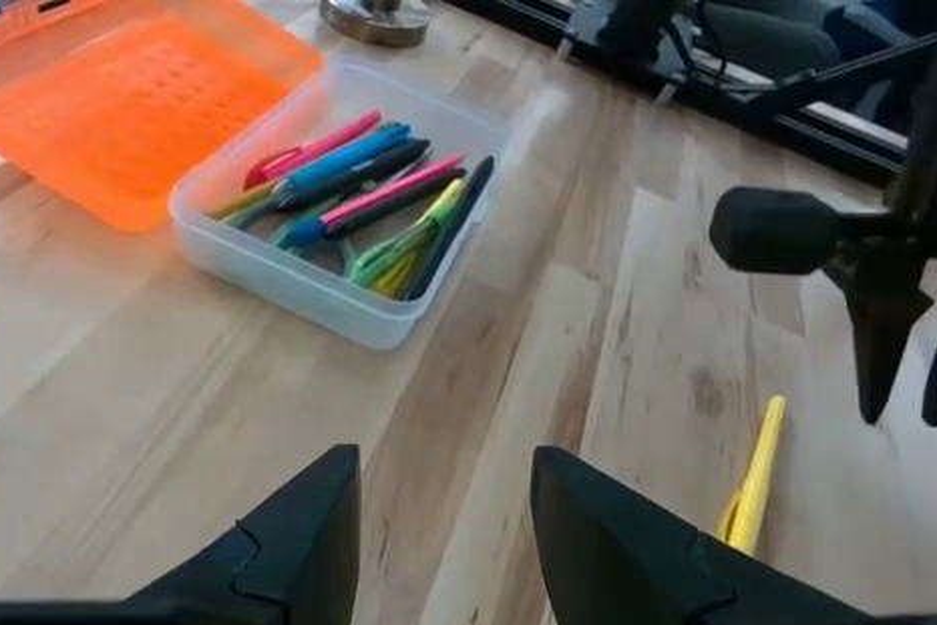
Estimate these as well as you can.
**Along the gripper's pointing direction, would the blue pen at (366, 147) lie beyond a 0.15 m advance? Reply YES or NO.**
YES

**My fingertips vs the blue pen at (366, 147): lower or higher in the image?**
Lower

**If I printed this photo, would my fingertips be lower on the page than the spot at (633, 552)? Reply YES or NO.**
NO

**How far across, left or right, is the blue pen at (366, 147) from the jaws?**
Left by 3.0 cm

